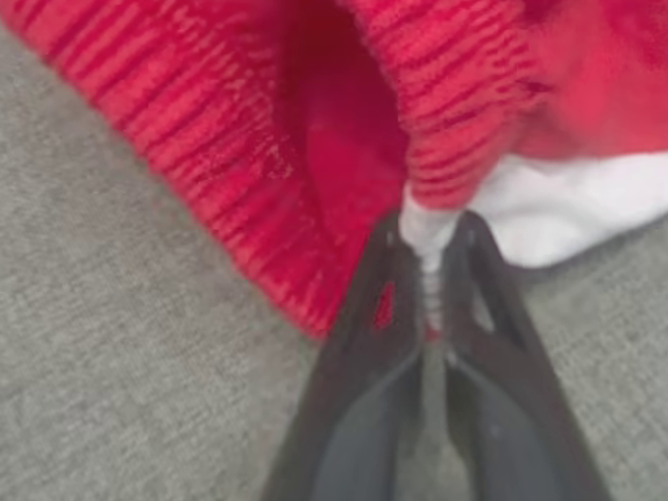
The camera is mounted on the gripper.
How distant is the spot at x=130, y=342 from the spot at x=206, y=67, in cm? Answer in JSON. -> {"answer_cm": 4.4}
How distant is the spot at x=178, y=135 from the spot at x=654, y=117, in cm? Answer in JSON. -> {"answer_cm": 7.0}
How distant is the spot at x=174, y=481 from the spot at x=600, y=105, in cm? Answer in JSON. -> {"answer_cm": 8.1}
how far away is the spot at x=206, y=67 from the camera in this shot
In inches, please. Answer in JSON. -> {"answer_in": 4.0}
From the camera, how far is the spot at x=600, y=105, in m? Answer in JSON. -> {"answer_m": 0.108}
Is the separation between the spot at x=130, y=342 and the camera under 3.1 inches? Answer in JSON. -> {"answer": false}
